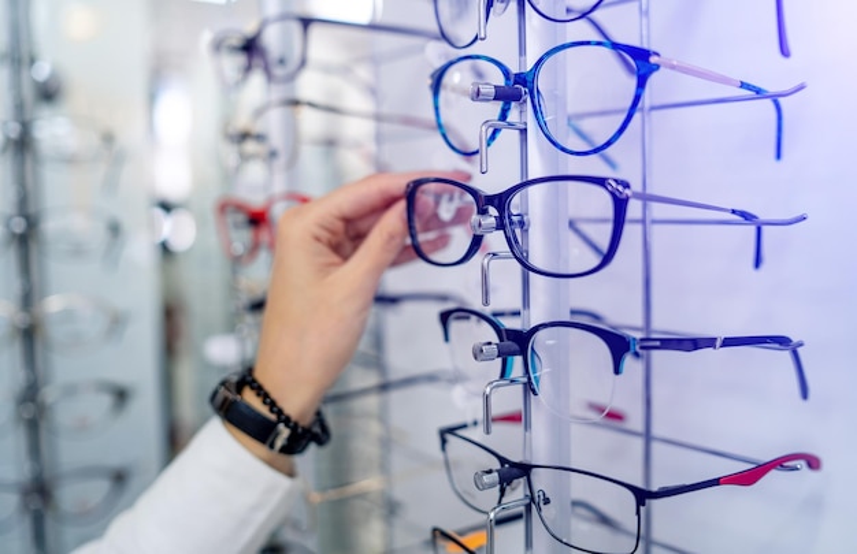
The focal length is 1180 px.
How wide should I open the fingers to get around the transparent lens at pixel (586,96)?

Around 4.7 centimetres

How long is the eyeglasses at pixel (542,216) in actual size?

Around 16.2 centimetres

Please tell me how long the blue eyeglass frame at pixel (515,222) is.

Around 15.4 centimetres

For the blue eyeglass frame at pixel (515,222) and the wristwatch at pixel (263,424), whose distance to the camera is larger?

The wristwatch

